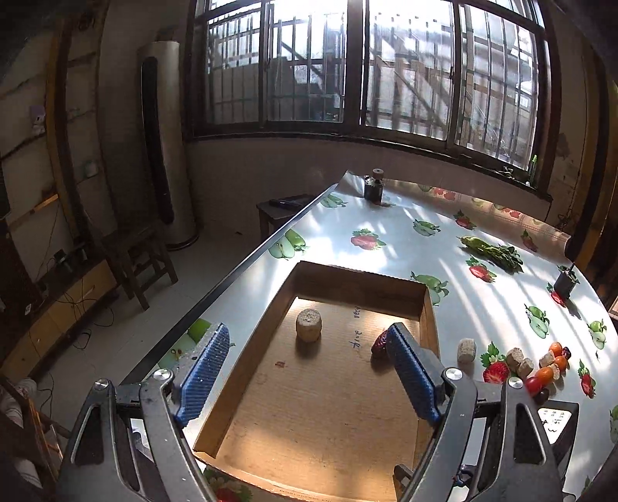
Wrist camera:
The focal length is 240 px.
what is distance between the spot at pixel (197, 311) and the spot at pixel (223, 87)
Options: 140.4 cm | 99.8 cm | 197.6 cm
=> 197.6 cm
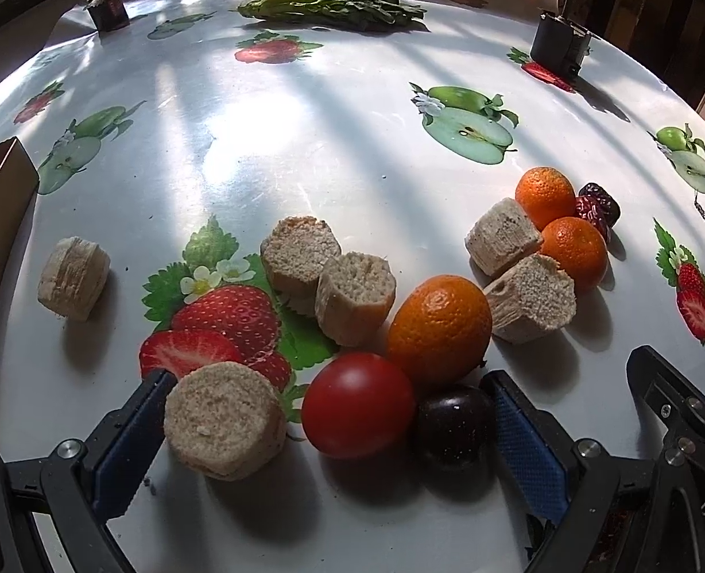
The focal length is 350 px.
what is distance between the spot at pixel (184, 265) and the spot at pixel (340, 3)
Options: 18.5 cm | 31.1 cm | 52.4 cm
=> 31.1 cm
